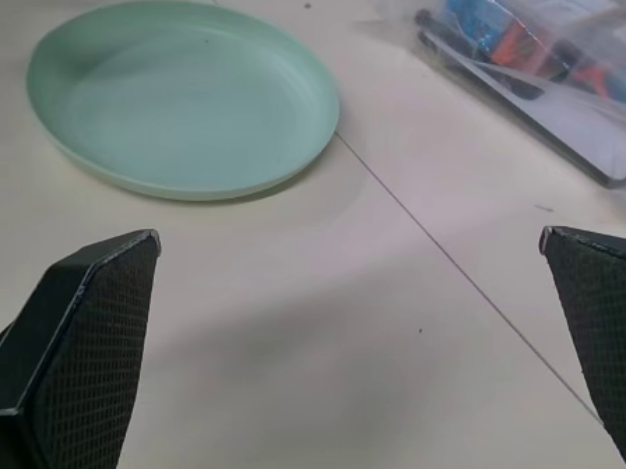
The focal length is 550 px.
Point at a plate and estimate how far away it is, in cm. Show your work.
Pixel: (179, 95)
Endpoints: (26, 75), (335, 126)
Size in pixels = √((335 - 26)² + (126 - 75)²) = 313 px
Physical size ≈ 19.5 cm
Distance from the camera = focal length × physical size / size in pixels = 550 × 19.5 / 313 = 34.3 cm
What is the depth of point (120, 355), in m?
0.082
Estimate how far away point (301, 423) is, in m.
0.229
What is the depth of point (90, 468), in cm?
7.0
